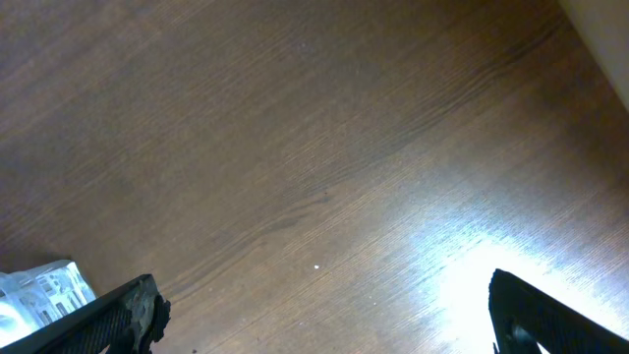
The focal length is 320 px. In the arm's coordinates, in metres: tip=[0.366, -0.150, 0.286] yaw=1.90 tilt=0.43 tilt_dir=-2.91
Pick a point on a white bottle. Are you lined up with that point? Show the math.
White bottle: pixel (44, 291)
Spot straight below the gripper: (301, 205)
Gap right in the picture: about -0.266 m
Gap up in the picture: about -0.087 m
Picture right, in the arm's axes = (cos(yaw), sin(yaw)) = (cos(1.90), sin(1.90)) = (-0.323, 0.946)
Picture up, in the arm's axes = (-sin(yaw), cos(yaw)) = (-0.946, -0.323)
Move = gap right * picture right + gap up * picture up = -0.266 * (-0.323, 0.946) + (-0.087) * (-0.946, -0.323) = (0.168, -0.224) m
Goal = tip + move = (0.366, -0.150) + (0.168, -0.224) = (0.534, -0.374) m
Length of the move = sqrt(0.168^2 + (-0.224)^2) = 0.280 m
Lined up (within 0.02 m)? 0.280 >= 0.02, so no
